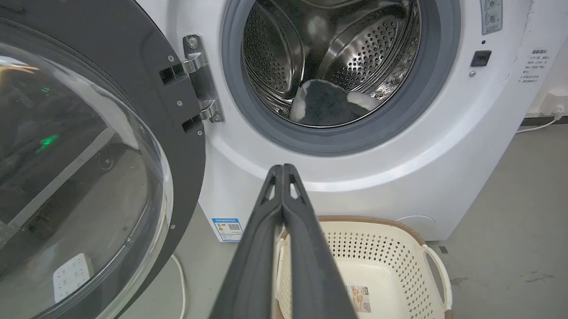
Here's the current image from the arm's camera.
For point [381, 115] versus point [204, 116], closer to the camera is point [204, 116].
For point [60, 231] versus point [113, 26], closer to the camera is point [113, 26].
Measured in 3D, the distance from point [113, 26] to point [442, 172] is 54 centimetres.
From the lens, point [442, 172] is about 41 centimetres away.
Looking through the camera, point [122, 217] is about 30 centimetres away.
